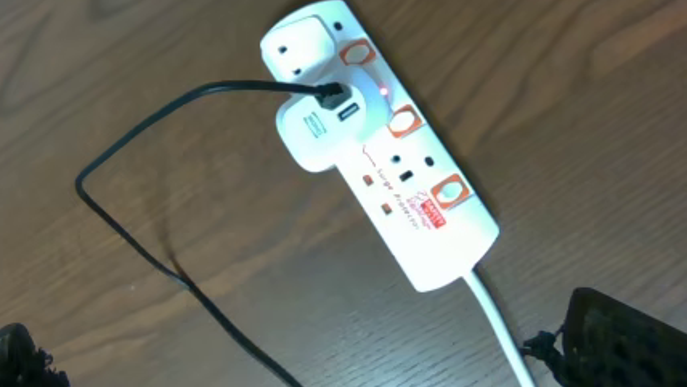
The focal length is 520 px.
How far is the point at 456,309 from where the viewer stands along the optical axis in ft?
1.212

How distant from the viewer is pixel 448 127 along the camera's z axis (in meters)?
0.363

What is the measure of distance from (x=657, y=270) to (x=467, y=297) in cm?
11.3

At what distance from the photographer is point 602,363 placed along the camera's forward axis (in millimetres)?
90

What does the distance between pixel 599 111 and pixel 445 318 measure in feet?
0.549

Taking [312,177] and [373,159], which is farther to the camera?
[312,177]

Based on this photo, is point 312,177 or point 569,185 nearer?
point 569,185

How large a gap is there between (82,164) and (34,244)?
0.285 ft

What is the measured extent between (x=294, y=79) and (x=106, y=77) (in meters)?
0.175

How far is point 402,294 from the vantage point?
0.375m

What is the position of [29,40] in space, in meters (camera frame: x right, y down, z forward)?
(-0.277, -0.134, 0.422)

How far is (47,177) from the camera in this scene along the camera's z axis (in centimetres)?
42.5

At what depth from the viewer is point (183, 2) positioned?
0.394 m

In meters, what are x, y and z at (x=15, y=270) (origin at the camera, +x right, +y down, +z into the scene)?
(-0.292, 0.070, 0.436)

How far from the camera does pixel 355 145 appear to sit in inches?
12.88

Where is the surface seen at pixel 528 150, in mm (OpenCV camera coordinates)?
(120, -29, 356)

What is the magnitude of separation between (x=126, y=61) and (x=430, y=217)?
27.1 centimetres

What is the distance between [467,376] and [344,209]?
0.139 m

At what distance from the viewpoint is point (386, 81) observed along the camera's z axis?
1.142 ft

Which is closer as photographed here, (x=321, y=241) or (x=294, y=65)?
(x=294, y=65)

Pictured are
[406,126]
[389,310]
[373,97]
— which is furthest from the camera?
[389,310]

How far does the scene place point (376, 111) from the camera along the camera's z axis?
0.323 m

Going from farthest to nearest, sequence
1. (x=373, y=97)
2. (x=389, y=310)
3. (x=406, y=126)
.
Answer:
(x=389, y=310) → (x=406, y=126) → (x=373, y=97)
